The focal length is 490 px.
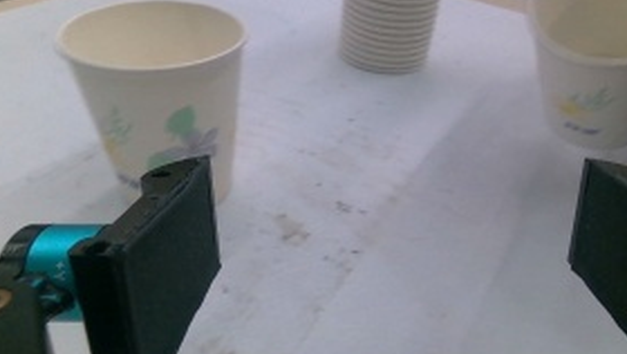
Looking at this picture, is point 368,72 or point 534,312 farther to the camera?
point 368,72

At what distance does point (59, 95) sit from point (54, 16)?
0.133 m

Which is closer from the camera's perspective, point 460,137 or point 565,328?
point 565,328

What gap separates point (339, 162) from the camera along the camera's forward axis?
27.6 cm

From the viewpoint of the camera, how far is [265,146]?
28.4 cm

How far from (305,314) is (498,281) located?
0.290 feet

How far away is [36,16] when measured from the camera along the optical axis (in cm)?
40.7

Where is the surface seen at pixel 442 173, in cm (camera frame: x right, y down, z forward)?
(7.4, -0.2, 27.2)

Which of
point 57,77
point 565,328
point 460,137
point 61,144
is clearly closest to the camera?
point 565,328

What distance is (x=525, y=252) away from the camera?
8.94 inches

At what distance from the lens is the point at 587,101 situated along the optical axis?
0.196 meters

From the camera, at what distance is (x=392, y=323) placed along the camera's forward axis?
19.3cm

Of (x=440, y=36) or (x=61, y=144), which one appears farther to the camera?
(x=440, y=36)

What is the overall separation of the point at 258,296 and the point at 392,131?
0.148 metres

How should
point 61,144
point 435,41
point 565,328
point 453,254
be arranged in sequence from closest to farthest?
point 565,328 < point 453,254 < point 61,144 < point 435,41

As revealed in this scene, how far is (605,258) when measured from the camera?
0.298 ft

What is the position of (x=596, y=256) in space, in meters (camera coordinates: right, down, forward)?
(0.057, 0.016, 0.094)

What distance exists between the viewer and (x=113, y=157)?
0.715 feet

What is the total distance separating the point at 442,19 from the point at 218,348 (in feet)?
1.298

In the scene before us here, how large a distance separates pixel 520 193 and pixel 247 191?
149 millimetres

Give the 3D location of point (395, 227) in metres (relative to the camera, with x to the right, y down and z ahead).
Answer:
(0.041, 0.025, 0.237)

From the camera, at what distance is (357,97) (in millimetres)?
336

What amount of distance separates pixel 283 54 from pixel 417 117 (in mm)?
124
